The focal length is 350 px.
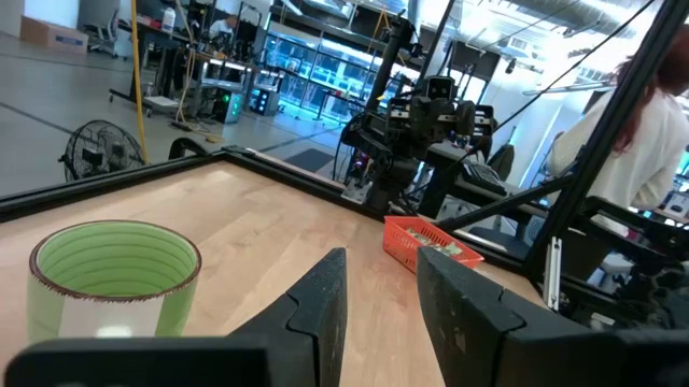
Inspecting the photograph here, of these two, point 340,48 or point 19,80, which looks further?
point 340,48

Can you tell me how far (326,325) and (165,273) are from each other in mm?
219

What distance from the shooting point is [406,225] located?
66.6 centimetres

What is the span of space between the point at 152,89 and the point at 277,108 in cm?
156.1

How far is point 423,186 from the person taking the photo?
1379 millimetres

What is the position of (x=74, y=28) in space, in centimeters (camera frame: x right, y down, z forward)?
(-399.1, -247.4, 504.4)

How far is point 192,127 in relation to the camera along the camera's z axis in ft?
12.990

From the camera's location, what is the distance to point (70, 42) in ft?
16.357

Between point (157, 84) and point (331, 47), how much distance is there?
2.249m

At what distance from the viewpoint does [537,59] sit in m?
4.424

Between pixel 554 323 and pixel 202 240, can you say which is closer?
pixel 554 323

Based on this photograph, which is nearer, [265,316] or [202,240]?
[265,316]

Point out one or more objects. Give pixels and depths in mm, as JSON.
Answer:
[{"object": "bin", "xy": [404, 239], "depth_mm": 589}]

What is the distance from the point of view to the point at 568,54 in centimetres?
390.7

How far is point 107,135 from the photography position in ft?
5.142

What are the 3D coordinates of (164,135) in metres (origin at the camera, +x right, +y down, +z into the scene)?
(-1.868, -0.624, 3.530)

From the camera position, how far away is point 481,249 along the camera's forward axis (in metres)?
0.785

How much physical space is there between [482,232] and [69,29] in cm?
641.4
